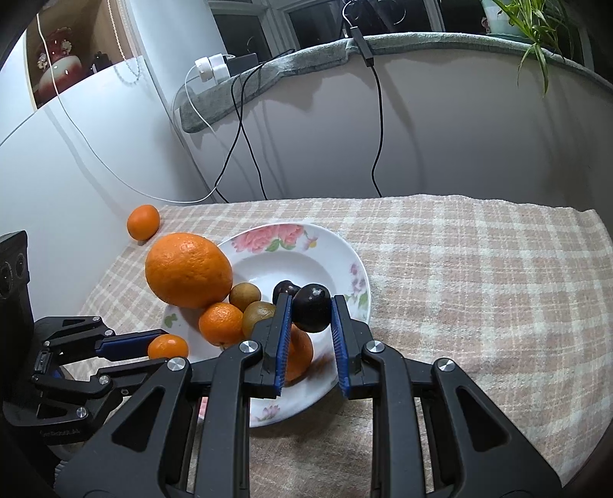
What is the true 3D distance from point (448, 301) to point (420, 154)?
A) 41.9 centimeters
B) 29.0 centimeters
B

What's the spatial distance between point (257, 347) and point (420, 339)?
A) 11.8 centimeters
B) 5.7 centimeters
A

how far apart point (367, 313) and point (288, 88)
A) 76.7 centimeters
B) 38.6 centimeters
B

